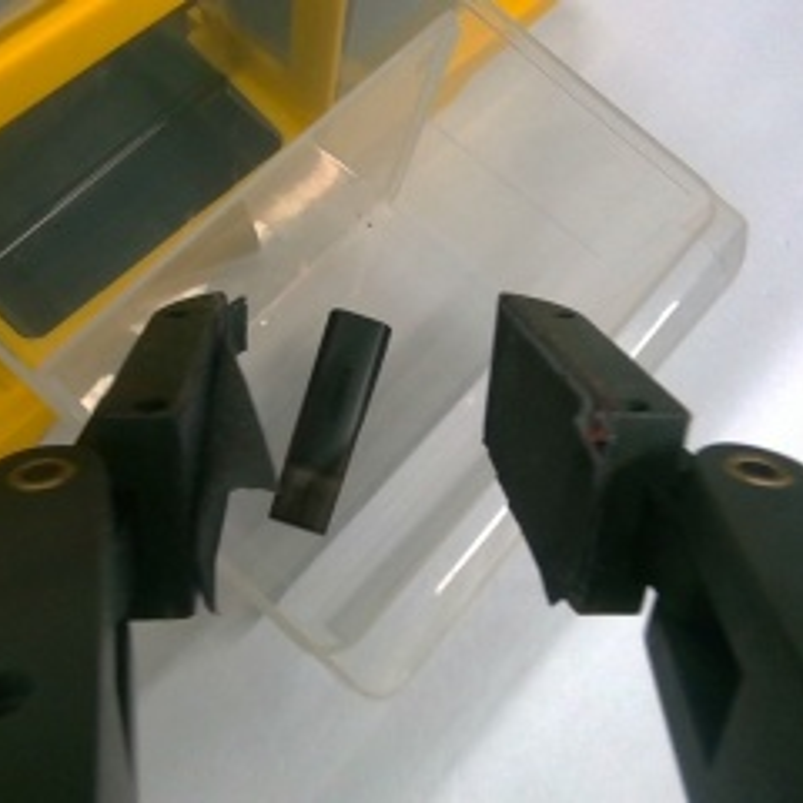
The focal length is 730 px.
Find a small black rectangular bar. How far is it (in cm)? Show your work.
Pixel: (332, 423)
Opposite edges: (298, 528), (362, 317)
Size in the image = √((362 − 298)² + (528 − 317)²) = 220 px
Real size ≈ 6.0 cm
Distance from the camera = focal length × real size / size in the image = 730 × 6.0 / 220 = 19.9 cm
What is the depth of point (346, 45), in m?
0.20
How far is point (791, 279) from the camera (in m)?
0.26
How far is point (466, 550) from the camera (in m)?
0.13
